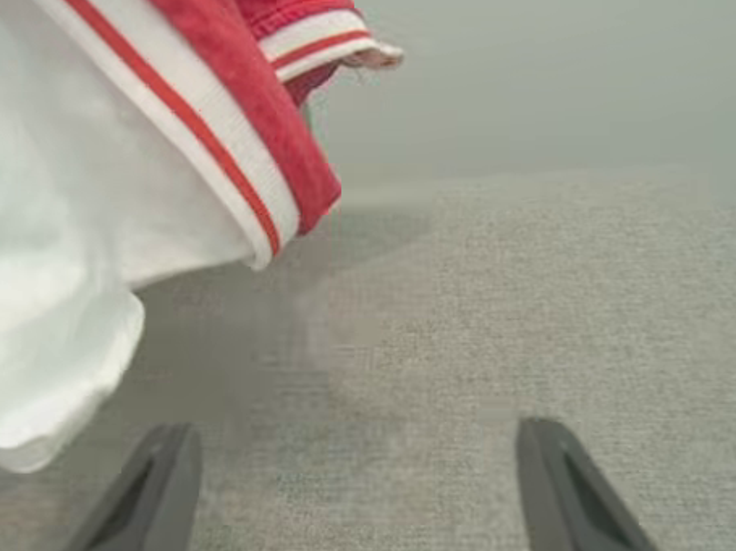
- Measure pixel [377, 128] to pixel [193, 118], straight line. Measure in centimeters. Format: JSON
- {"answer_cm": 58.3}
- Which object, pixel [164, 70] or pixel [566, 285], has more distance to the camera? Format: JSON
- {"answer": "pixel [566, 285]"}
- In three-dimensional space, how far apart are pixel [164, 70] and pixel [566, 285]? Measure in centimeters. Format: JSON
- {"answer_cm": 19.0}
